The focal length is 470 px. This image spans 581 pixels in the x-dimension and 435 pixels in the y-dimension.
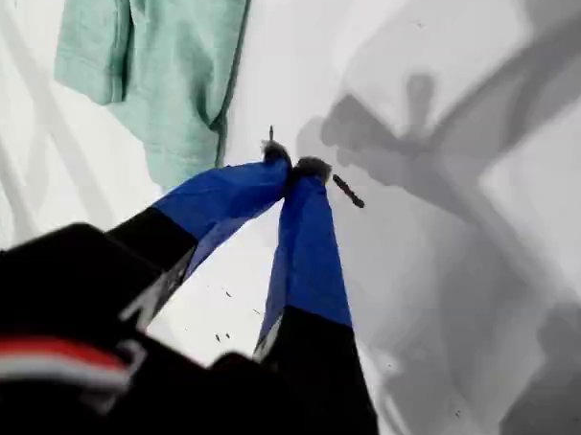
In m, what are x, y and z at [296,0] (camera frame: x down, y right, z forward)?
(-0.083, 0.002, 0.181)

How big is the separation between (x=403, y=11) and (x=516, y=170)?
0.06 m

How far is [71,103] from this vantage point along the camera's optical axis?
331mm

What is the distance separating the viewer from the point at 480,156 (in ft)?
0.49

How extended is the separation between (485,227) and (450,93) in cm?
4.4

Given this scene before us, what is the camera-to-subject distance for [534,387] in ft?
0.51

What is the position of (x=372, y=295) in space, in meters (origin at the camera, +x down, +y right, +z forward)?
(0.032, 0.033, 0.191)

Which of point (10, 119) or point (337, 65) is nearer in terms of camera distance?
point (337, 65)

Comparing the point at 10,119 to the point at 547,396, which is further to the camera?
the point at 10,119

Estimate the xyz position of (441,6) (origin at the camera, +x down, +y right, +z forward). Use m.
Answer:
(-0.065, 0.046, 0.145)

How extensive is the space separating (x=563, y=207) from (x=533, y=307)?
1.32 inches

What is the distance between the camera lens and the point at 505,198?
14.6 centimetres

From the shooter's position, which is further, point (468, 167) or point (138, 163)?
point (138, 163)

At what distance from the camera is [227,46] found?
0.20 metres

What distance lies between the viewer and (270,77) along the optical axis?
0.20m

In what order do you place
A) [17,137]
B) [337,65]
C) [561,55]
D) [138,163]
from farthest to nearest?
[17,137], [138,163], [337,65], [561,55]

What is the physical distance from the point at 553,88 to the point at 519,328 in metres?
0.07

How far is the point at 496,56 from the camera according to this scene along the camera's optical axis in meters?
0.14

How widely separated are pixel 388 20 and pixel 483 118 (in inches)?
1.81

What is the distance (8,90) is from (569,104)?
45.0 centimetres

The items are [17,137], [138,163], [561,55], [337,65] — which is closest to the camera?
[561,55]

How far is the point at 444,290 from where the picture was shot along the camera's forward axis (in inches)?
6.64

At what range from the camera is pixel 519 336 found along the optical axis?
154 mm
